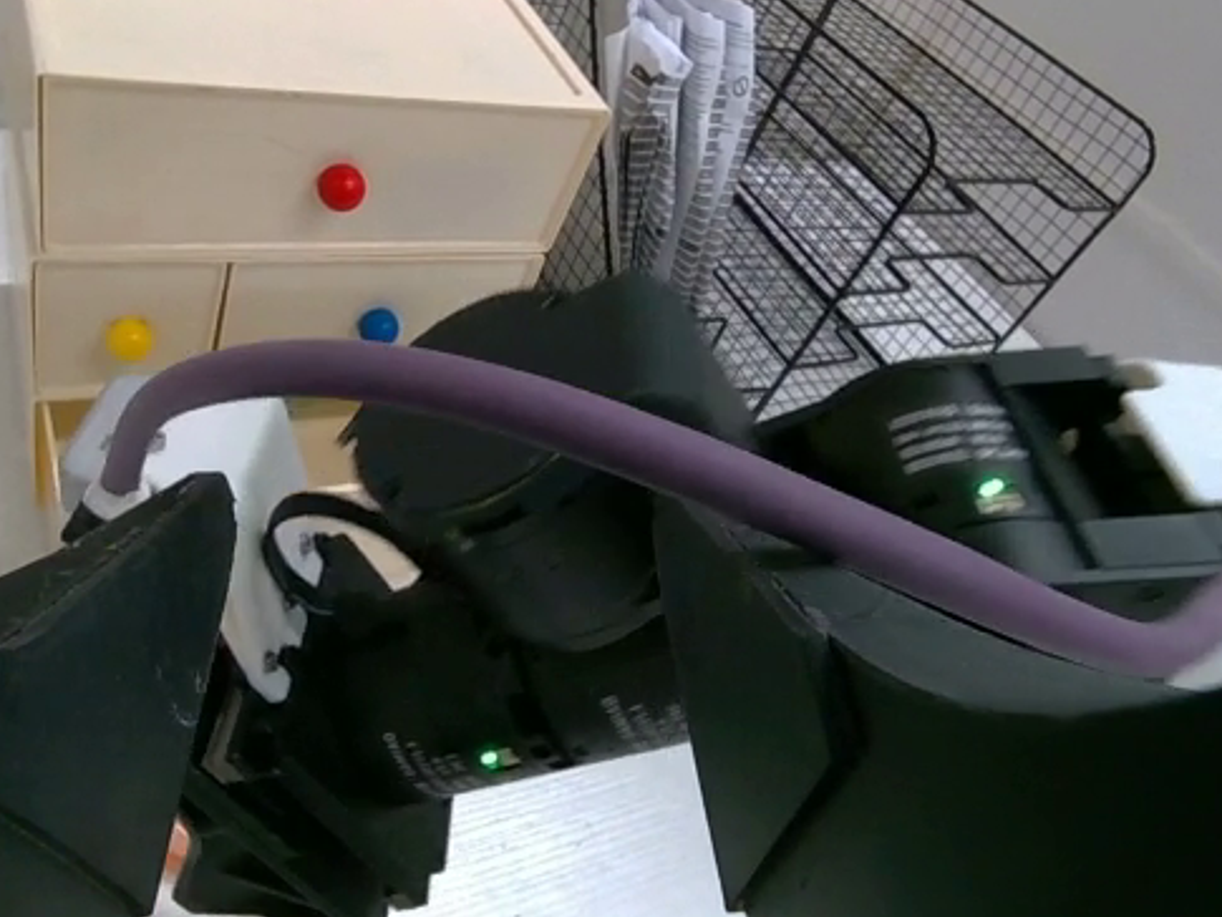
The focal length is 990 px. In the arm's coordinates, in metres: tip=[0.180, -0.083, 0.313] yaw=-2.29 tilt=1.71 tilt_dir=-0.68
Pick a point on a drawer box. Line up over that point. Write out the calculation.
Drawer box: at (220, 49)
Going straight down, the gripper lands at: (278, 871)
Gap right in the picture: about -0.072 m
Gap up in the picture: about 0.252 m
Picture right, in the arm's axes = (cos(yaw), sin(yaw)) = (cos(-2.29), sin(-2.29)) = (-0.659, -0.752)
Picture up, in the arm's axes = (-sin(yaw), cos(yaw)) = (0.752, -0.659)
Move = gap right * picture right + gap up * picture up = -0.072 * (-0.659, -0.752) + 0.252 * (0.752, -0.659) = (0.237, -0.112) m
Target = tip + move = (0.180, -0.083) + (0.237, -0.112) = (0.417, -0.195) m
Distance to move = sqrt(0.237^2 + (-0.112)^2) = 0.262 m
Lined up already (within 0.02 m)? 0.262 >= 0.02, so no
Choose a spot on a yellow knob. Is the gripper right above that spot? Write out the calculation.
Yellow knob: at (129, 338)
Going straight down, the gripper lands at: (278, 871)
Gap right in the picture: about -0.088 m
Gap up in the picture: about 0.216 m
Picture right, in the arm's axes = (cos(yaw), sin(yaw)) = (cos(-2.29), sin(-2.29)) = (-0.659, -0.752)
Picture up, in the arm's axes = (-sin(yaw), cos(yaw)) = (0.752, -0.659)
Move = gap right * picture right + gap up * picture up = -0.088 * (-0.659, -0.752) + 0.216 * (0.752, -0.659) = (0.220, -0.076) m
Target = tip + move = (0.180, -0.083) + (0.220, -0.076) = (0.400, -0.159) m
Distance to move = sqrt(0.220^2 + (-0.076)^2) = 0.233 m
Lined up (within 0.02 m)? 0.233 >= 0.02, so no
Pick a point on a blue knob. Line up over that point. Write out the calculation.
Blue knob: at (376, 318)
Going straight down, the gripper lands at: (278, 871)
Gap right in the picture: about 0.013 m
Gap up in the picture: about 0.260 m
Picture right, in the arm's axes = (cos(yaw), sin(yaw)) = (cos(-2.29), sin(-2.29)) = (-0.659, -0.752)
Picture up, in the arm's axes = (-sin(yaw), cos(yaw)) = (0.752, -0.659)
Move = gap right * picture right + gap up * picture up = 0.013 * (-0.659, -0.752) + 0.260 * (0.752, -0.659) = (0.187, -0.181) m
Target = tip + move = (0.180, -0.083) + (0.187, -0.181) = (0.367, -0.264) m
Distance to move = sqrt(0.187^2 + (-0.181)^2) = 0.260 m
Lined up already (within 0.02 m)? 0.260 >= 0.02, so no
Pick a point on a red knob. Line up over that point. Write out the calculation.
Red knob: at (343, 187)
Going straight down, the gripper lands at: (278, 871)
Gap right in the picture: about -0.017 m, after correcting for the viewing angle (in raw pixels, the point is right of the landing spot)
Gap up in the picture: about 0.239 m
Picture right, in the arm's axes = (cos(yaw), sin(yaw)) = (cos(-2.29), sin(-2.29)) = (-0.659, -0.752)
Picture up, in the arm's axes = (-sin(yaw), cos(yaw)) = (0.752, -0.659)
Move = gap right * picture right + gap up * picture up = -0.017 * (-0.659, -0.752) + 0.239 * (0.752, -0.659) = (0.191, -0.145) m
Target = tip + move = (0.180, -0.083) + (0.191, -0.145) = (0.371, -0.228) m
Distance to move = sqrt(0.191^2 + (-0.145)^2) = 0.240 m
Lined up already (within 0.02 m)? 0.240 >= 0.02, so no
